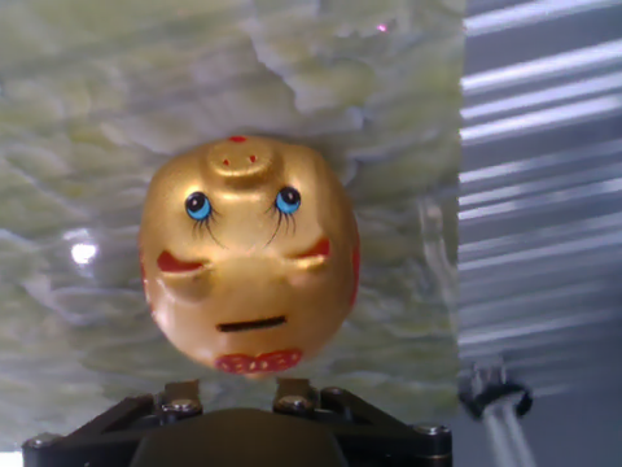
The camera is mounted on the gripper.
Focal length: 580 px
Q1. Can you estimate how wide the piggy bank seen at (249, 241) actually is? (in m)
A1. 0.12 m.

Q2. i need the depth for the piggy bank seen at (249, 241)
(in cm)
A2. 29 cm.

